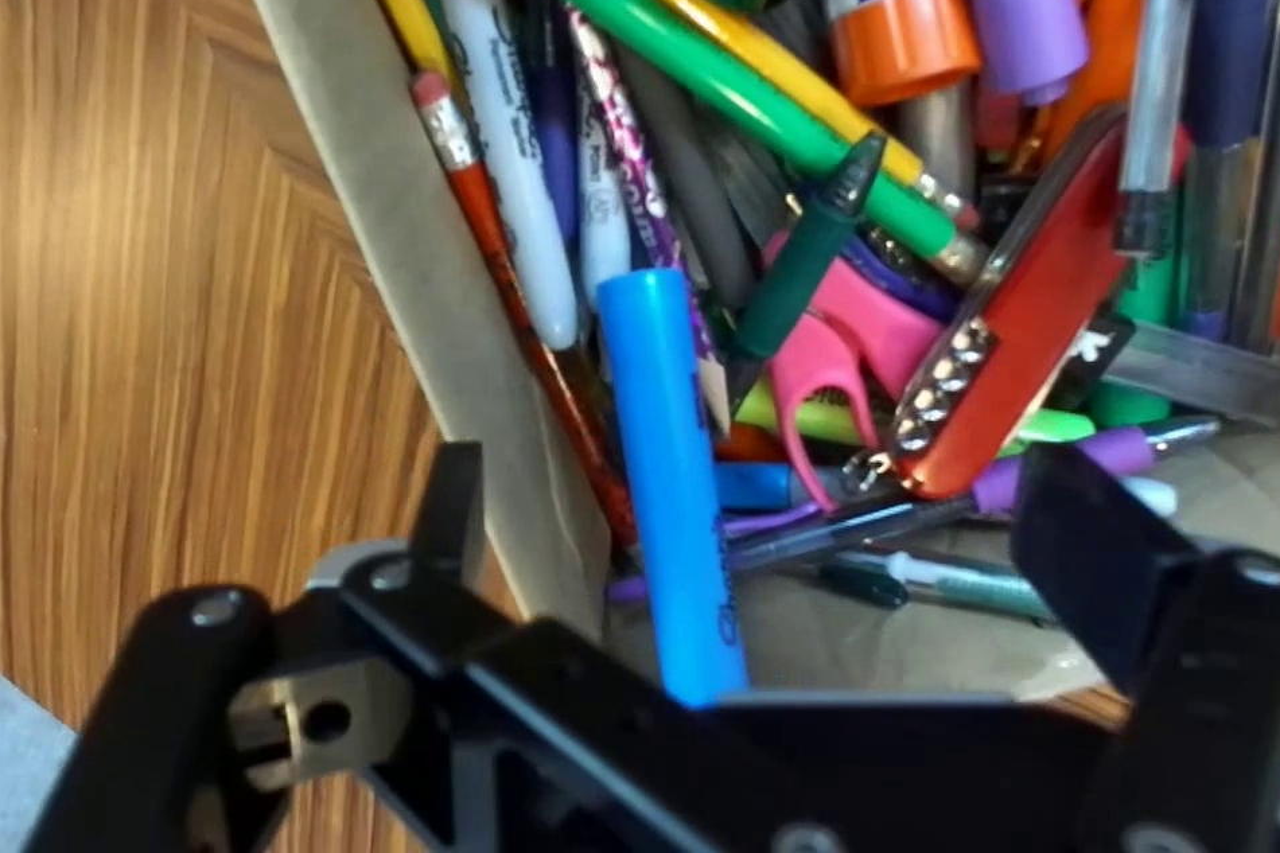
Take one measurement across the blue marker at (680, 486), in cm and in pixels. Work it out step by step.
True size ~ 1.6 cm
Edges: (631, 494), (713, 482)
Apparent size = sqrt((713 - 631)**2 + (494 - 482)**2) = 83 px
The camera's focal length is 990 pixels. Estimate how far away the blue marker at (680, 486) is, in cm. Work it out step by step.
Distance = focal length * true size / apparent size = 990 * 1.6 / 83 = 19.1 cm
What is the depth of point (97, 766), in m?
0.086
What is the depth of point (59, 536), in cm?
29.5
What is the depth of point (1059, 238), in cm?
19.2
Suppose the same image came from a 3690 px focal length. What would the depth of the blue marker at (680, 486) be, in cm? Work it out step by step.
Distance = focal length * true size / apparent size = 3690 * 1.6 / 83 = 71.1 cm
